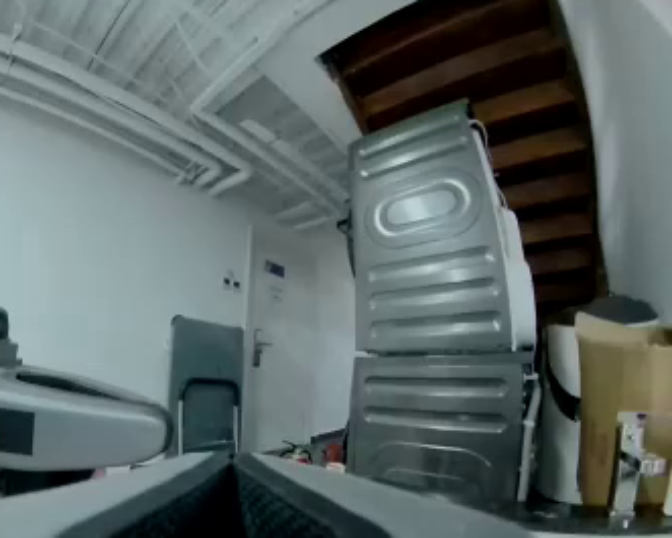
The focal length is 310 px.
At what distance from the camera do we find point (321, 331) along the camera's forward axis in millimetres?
3597

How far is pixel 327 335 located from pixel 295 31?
2.96 meters

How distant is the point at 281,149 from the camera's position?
2.14 meters

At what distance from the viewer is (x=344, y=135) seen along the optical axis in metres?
2.12

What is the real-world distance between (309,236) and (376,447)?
9.943ft

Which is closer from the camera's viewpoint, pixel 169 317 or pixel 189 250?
pixel 169 317

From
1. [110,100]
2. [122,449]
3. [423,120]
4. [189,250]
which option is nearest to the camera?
[122,449]

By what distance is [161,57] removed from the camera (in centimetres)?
151.7

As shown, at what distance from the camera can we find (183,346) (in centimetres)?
171.5

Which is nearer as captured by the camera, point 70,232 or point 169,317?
point 70,232

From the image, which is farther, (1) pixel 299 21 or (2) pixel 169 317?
(2) pixel 169 317

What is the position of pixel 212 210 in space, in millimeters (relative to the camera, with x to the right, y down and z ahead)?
(-1015, -517, 2421)

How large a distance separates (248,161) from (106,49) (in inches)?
53.43

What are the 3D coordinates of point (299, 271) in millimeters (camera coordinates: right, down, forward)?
(-393, 20, 3387)

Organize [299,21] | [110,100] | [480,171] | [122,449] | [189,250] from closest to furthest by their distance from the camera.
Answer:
1. [122,449]
2. [480,171]
3. [299,21]
4. [110,100]
5. [189,250]

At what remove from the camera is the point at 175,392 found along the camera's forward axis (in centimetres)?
158.3

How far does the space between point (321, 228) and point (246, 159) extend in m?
1.56

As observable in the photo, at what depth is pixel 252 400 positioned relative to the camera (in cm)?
239.7

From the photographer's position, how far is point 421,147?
1.11m

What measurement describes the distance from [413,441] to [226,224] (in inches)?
88.10

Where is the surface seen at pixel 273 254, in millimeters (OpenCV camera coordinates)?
(-618, -148, 3040)

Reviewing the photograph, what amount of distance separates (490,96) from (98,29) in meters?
2.30

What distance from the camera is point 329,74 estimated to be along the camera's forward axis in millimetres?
1663
